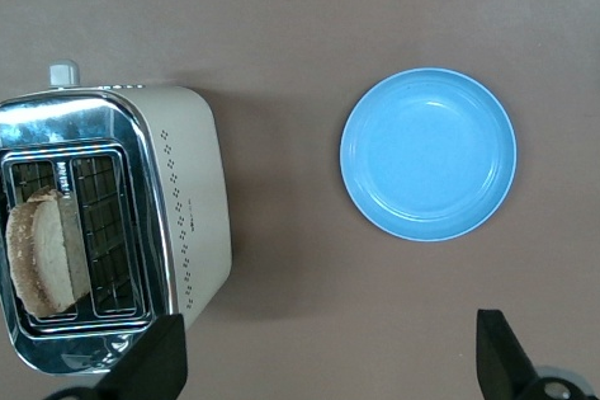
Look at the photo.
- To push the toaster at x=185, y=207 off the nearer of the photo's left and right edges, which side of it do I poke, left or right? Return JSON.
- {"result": "right"}
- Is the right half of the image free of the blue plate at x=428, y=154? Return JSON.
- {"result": "no"}
